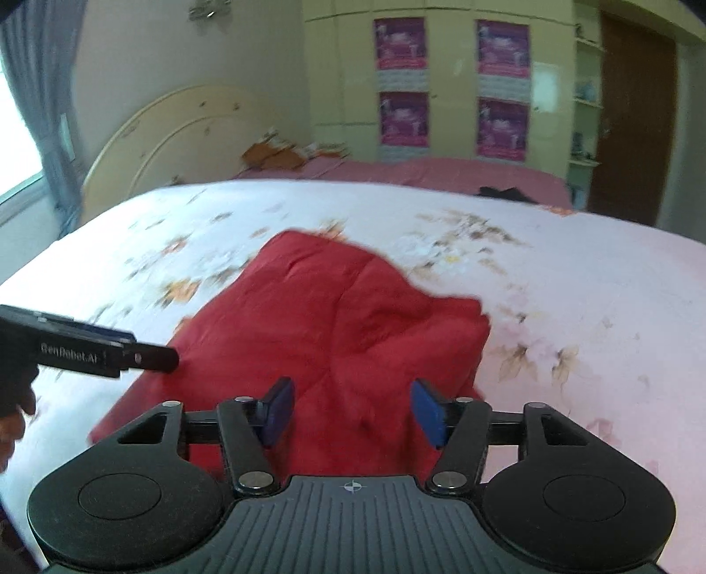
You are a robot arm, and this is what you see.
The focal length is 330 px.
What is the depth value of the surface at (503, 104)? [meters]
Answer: 1.782 m.
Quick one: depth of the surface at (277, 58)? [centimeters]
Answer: 170.1 cm.
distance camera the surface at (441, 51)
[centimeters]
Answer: 169.0 cm.
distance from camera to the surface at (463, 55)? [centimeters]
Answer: 165.7 cm.
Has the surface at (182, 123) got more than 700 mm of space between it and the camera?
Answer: Yes.
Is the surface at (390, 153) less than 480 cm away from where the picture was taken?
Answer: Yes.
